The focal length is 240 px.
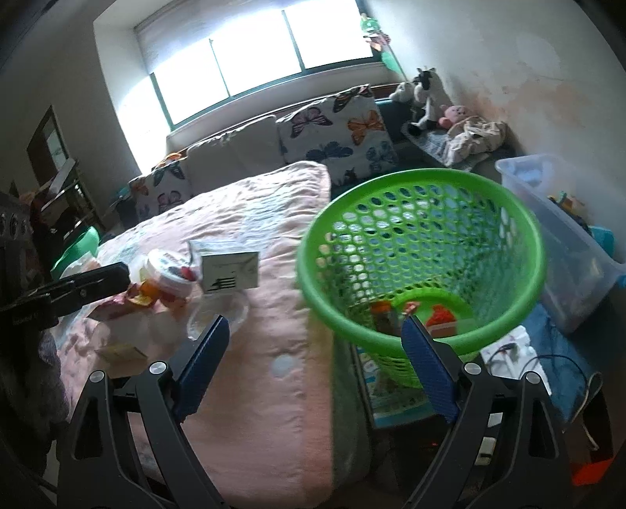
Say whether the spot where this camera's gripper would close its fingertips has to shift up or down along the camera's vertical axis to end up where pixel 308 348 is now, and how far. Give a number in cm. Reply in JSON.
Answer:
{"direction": "down", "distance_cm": 4.7}

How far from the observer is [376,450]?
308mm

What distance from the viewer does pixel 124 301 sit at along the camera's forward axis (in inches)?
9.91

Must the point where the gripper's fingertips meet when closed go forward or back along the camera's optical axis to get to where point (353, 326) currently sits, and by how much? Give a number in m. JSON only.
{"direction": "forward", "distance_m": 0.040}

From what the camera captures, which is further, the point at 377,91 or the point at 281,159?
the point at 377,91

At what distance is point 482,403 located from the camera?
0.158ft

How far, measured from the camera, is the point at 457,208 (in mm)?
296

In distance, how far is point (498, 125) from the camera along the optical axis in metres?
0.630

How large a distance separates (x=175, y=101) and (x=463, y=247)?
99.23 inches

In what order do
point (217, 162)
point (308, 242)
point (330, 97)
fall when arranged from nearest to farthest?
point (308, 242) < point (330, 97) < point (217, 162)

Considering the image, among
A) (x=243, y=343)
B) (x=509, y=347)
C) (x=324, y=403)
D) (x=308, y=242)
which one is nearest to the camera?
(x=324, y=403)

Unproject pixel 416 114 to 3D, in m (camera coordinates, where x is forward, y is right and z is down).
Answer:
(1.083, 0.561, -0.759)

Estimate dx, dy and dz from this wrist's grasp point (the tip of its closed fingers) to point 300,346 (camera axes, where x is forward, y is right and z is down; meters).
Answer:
(0.073, -0.014, 0.046)

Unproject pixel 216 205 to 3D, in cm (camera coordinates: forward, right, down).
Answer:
(55.6, -24.2, -11.7)

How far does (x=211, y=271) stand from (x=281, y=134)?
110.8cm

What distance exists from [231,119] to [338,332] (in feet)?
6.845

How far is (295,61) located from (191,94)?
1.003 meters

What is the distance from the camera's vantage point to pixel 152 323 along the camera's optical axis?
233mm

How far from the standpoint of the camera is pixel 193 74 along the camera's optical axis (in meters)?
1.556

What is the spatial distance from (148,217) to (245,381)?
153.8 centimetres

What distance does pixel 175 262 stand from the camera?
29.1 cm

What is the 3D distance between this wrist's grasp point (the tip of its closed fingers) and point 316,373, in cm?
7.9

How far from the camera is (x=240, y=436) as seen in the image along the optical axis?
0.477 ft

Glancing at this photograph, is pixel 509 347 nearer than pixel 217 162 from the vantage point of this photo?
Yes

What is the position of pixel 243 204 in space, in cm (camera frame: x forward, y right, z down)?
(50.1, -15.5, -10.5)

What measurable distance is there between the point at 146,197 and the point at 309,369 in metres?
1.560

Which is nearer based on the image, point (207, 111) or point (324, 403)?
point (324, 403)
